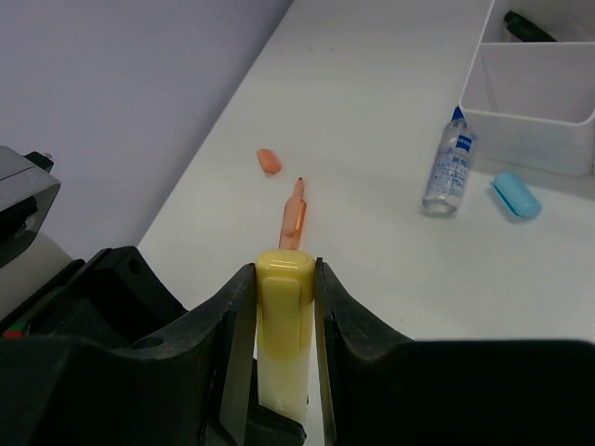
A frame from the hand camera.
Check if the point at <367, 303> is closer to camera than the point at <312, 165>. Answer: yep
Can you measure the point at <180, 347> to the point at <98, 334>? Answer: 3.8 inches or so.
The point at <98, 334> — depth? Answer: 5.7 inches from the camera.
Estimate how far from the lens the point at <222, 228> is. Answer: 20.6 inches from the camera.
